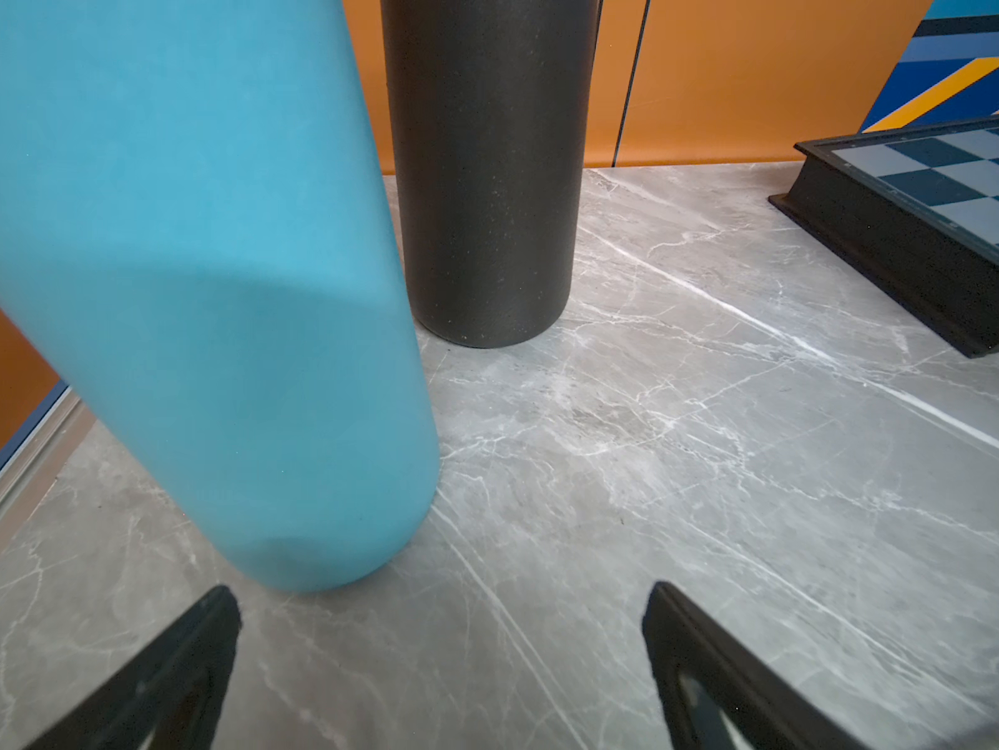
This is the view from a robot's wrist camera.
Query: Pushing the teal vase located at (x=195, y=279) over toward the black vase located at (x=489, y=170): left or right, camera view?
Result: right
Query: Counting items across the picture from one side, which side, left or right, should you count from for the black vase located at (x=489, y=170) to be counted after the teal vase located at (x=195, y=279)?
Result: left
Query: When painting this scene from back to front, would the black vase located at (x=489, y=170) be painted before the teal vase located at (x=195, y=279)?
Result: yes
